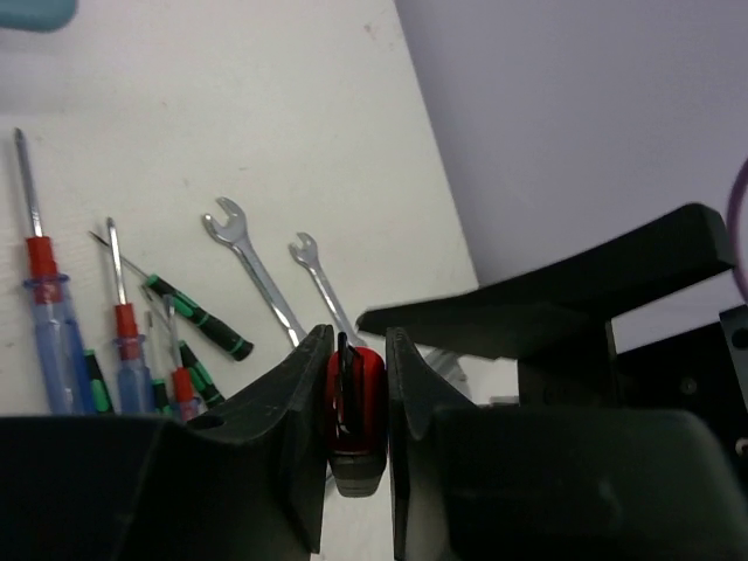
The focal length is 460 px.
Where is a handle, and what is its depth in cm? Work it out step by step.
Position in the image: (208, 324)
Edge pixels: (147, 278), (247, 355)
Apparent size = sqrt((247 - 147)^2 + (355 - 278)^2) = 126 px
True size ≈ 9.7 cm
Distance = focal length * true size / apparent size = 460 * 9.7 / 126 = 35.4 cm
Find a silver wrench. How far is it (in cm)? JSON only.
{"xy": [231, 234], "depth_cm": 39.6}
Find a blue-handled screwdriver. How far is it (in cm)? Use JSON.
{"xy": [55, 324], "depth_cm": 27.0}
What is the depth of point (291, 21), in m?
0.52
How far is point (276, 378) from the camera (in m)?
0.10
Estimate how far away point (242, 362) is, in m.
0.39
